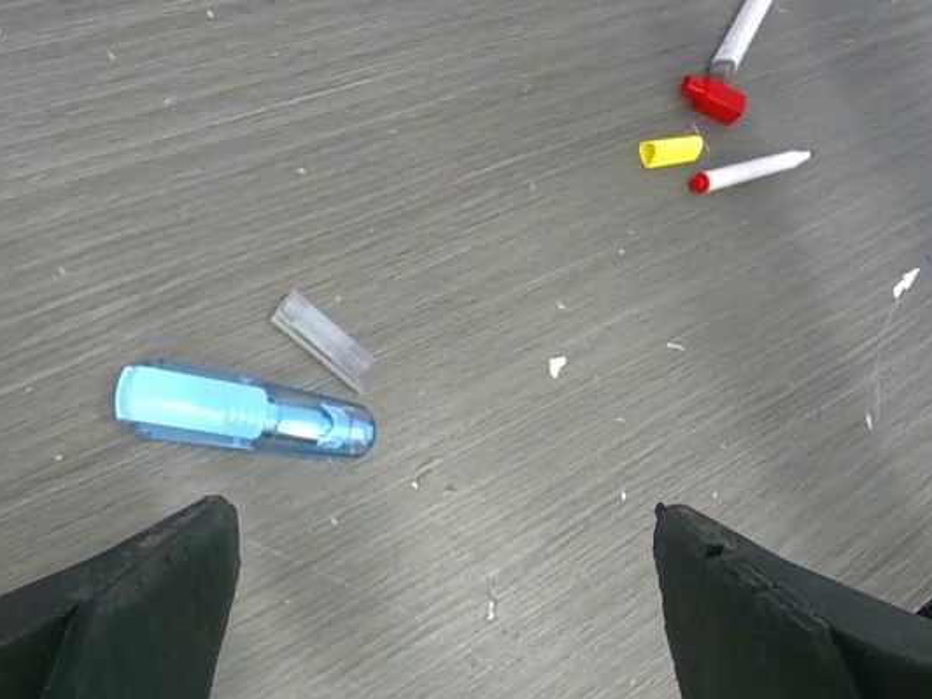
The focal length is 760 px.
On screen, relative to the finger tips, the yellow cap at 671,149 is higher.
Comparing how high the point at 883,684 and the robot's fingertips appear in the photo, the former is lower.
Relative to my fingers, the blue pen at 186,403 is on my left.
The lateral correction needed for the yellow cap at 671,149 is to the right.
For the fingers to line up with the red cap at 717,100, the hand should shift 0.131 m to the right.
